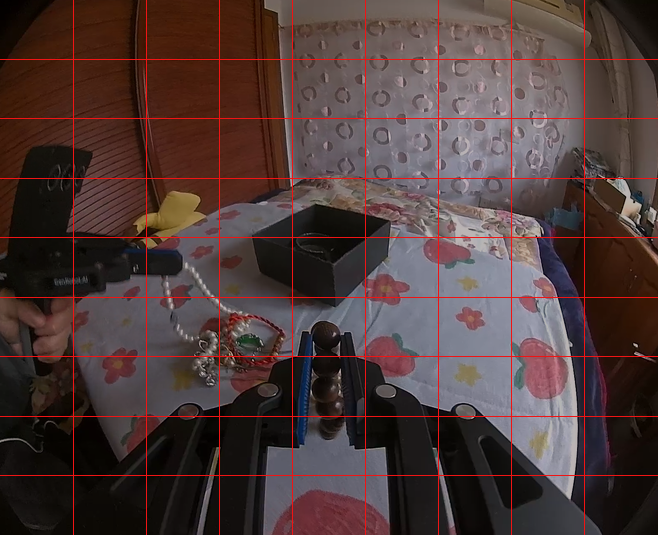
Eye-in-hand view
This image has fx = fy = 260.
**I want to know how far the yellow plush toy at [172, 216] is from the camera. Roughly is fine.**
The camera is 68 cm from the yellow plush toy at [172, 216].

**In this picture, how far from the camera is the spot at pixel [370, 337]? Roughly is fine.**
I'd say 24 cm.

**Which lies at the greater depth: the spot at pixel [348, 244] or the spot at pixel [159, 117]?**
Looks like the spot at pixel [159, 117].

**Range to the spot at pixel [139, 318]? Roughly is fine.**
27 cm or so.

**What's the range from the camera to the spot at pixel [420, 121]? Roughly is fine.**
Around 166 cm.

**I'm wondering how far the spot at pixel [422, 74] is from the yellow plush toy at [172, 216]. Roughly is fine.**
They're about 190 cm apart.

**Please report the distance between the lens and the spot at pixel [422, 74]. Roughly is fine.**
The spot at pixel [422, 74] sits about 143 cm away.

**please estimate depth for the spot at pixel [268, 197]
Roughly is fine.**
Close to 129 cm.

